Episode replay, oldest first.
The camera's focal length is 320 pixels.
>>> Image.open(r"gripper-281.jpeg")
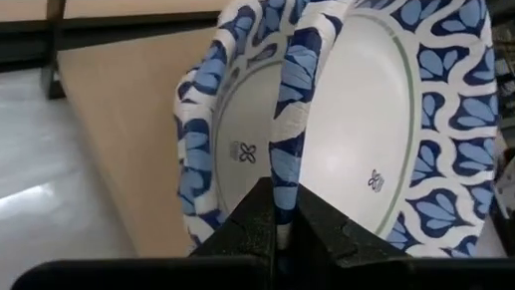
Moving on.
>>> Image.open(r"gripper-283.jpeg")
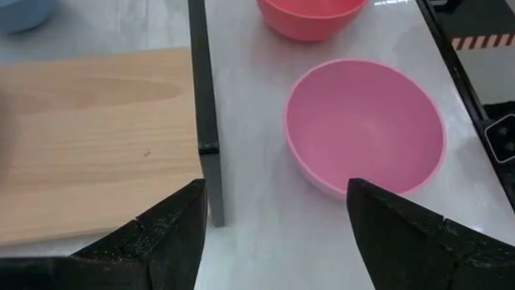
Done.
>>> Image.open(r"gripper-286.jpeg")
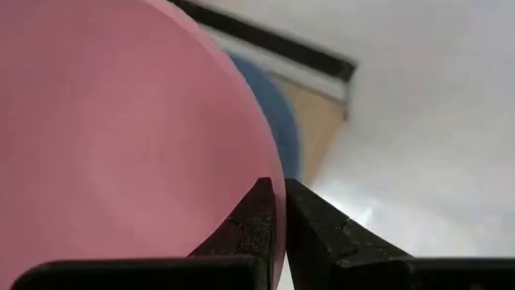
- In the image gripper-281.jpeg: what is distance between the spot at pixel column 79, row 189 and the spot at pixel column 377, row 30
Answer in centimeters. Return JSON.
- {"estimate_cm": 18.3}
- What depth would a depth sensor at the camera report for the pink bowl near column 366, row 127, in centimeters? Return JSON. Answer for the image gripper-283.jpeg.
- {"estimate_cm": 36.6}
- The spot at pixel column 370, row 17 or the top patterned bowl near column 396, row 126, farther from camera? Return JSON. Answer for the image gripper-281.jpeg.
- {"estimate": "top patterned bowl near column 396, row 126"}
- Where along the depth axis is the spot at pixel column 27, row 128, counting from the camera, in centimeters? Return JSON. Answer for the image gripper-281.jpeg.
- {"estimate_cm": 17.2}
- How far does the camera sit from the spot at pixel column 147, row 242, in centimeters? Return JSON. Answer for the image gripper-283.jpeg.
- {"estimate_cm": 6.4}
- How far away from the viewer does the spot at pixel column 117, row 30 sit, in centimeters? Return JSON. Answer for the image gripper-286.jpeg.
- {"estimate_cm": 11.9}
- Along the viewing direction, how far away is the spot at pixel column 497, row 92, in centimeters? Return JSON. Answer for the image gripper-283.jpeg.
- {"estimate_cm": 175.8}
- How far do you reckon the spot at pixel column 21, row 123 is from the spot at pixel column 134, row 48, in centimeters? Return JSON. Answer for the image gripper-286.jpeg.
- {"estimate_cm": 6.7}
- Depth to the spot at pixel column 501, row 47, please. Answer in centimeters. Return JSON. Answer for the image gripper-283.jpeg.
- {"estimate_cm": 191.7}
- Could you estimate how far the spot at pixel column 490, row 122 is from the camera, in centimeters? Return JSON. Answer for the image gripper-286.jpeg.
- {"estimate_cm": 27.6}
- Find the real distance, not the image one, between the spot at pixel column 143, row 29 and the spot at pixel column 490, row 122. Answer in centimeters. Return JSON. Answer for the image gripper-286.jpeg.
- {"estimate_cm": 28.8}
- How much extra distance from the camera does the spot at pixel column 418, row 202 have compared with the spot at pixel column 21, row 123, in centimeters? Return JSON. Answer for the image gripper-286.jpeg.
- {"estimate_cm": 15.1}
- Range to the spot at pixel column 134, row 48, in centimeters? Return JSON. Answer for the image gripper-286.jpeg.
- {"estimate_cm": 12.5}
